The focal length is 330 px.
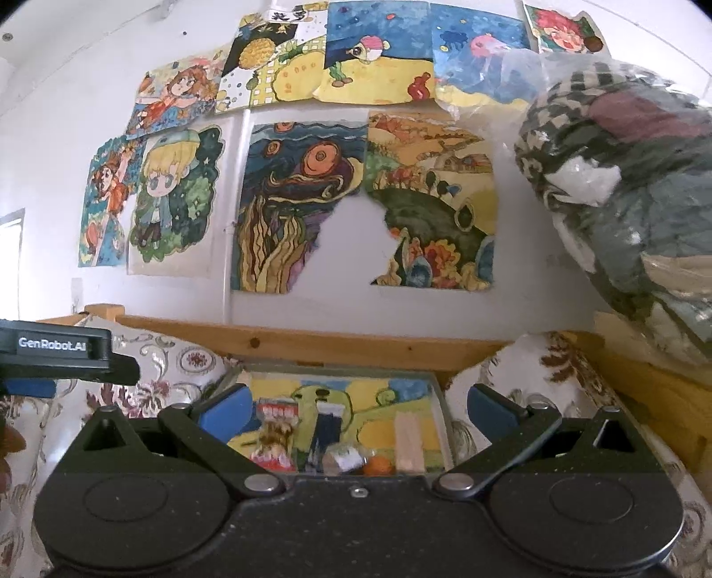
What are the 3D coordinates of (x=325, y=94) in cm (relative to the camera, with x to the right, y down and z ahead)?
(-7.3, -45.4, 60.6)

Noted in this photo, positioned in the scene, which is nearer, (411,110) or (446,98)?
(446,98)

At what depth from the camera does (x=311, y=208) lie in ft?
2.096

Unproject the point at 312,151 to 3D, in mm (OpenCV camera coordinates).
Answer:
(-97, -320, 630)

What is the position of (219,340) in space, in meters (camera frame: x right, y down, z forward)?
(-0.271, 0.065, 0.601)

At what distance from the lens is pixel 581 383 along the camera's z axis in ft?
1.128

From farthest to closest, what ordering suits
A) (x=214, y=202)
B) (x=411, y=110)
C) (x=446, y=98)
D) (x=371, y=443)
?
(x=214, y=202)
(x=411, y=110)
(x=446, y=98)
(x=371, y=443)

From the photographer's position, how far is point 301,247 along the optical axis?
64.7 centimetres

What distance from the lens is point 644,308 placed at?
31.1 centimetres

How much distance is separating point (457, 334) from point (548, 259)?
0.827 feet

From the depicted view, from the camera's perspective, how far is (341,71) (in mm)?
602

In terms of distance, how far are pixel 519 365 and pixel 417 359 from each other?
19.0 cm

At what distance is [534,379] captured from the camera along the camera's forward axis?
385mm

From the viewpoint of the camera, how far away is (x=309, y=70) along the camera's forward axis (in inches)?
23.73

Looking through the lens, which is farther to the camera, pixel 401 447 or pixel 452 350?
pixel 452 350

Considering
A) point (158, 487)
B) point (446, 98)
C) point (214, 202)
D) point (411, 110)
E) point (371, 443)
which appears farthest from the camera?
point (214, 202)

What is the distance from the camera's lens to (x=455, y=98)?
1.849 ft

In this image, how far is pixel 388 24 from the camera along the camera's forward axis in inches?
23.17

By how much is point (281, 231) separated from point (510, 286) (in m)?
0.474

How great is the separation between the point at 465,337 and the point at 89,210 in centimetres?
104.8

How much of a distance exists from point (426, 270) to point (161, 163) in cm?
68.2

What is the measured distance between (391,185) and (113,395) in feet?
2.033

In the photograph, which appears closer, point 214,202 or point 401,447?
point 401,447
